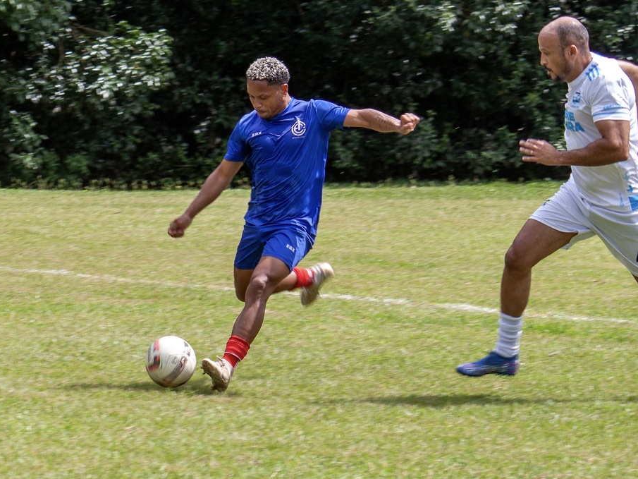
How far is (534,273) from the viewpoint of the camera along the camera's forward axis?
62.3 ft

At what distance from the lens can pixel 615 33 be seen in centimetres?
3618

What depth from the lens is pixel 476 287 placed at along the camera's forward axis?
1759 centimetres

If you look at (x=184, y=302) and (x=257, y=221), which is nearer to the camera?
(x=257, y=221)

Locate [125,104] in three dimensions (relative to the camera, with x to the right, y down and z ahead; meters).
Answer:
(-3.59, -2.49, 36.76)

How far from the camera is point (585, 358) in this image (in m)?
12.6

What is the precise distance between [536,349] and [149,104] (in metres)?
25.0

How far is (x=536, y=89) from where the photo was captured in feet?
122

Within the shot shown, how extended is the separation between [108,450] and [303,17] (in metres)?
30.4

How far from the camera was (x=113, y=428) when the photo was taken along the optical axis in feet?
32.4

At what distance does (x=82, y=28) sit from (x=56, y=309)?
71.4 ft

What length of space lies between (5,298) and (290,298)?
2.41m

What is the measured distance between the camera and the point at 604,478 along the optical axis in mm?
8427

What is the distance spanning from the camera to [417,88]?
3825cm

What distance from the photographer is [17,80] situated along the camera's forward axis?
118 ft

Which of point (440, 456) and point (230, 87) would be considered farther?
point (230, 87)

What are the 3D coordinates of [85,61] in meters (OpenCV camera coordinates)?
(-4.20, -3.21, 35.73)

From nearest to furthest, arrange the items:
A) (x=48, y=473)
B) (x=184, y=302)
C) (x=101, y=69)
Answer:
(x=48, y=473), (x=184, y=302), (x=101, y=69)

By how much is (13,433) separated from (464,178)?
29.3 meters

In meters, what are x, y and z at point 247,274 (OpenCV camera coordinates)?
(-0.46, 0.23, 12.92)

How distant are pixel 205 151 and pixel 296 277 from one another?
25796mm

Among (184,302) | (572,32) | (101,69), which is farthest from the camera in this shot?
(101,69)

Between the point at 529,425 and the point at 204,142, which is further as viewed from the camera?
the point at 204,142
